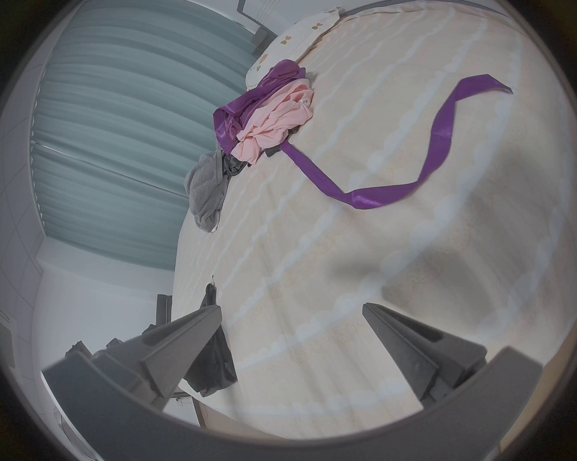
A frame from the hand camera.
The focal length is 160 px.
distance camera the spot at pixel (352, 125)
Roughly 15.7cm.

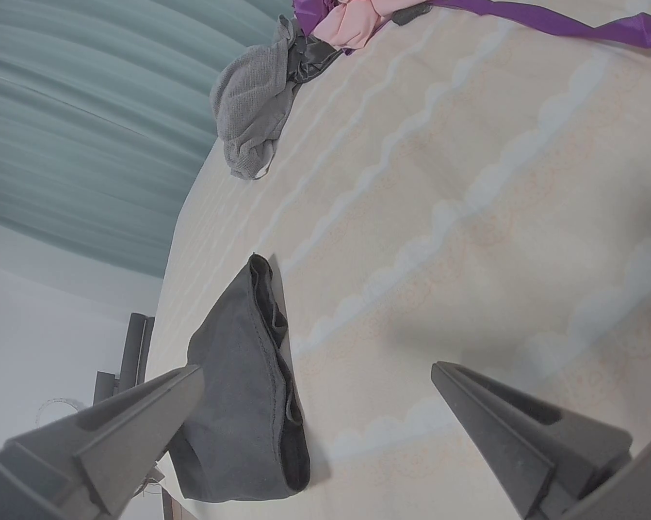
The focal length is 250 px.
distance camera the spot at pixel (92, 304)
Roughly 185.1cm.

